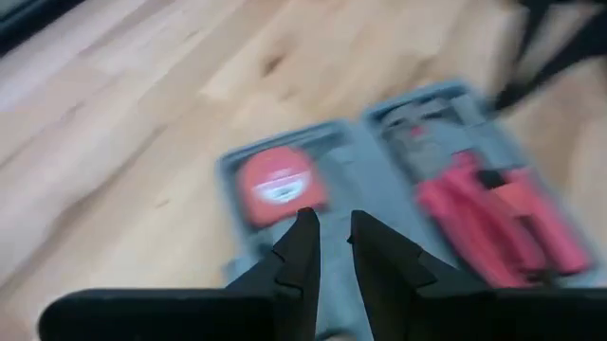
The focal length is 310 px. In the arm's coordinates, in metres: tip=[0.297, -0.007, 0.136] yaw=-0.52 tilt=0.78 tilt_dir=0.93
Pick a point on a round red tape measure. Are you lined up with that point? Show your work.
Round red tape measure: at (280, 185)
Where the gripper would land if lowered vertically: (298, 273)
Offset right in the image ~ -0.017 m
Offset up in the image ~ 0.065 m
Image right, in the arm's axes = (cos(yaw), sin(yaw)) = (cos(-0.52), sin(-0.52)) = (0.868, -0.497)
Image up, in the arm's axes = (-sin(yaw), cos(yaw)) = (0.497, 0.868)
Move = offset right * image right + offset up * image up = -0.017 * (0.868, -0.497) + 0.065 * (0.497, 0.868) = (0.018, 0.065) m
Target = tip + move = (0.297, -0.007) + (0.018, 0.065) = (0.315, 0.058) m
Length of the move = sqrt(0.018**2 + 0.065**2) = 0.067 m
Lined up (within 0.02 m)? 0.067 >= 0.02, so no
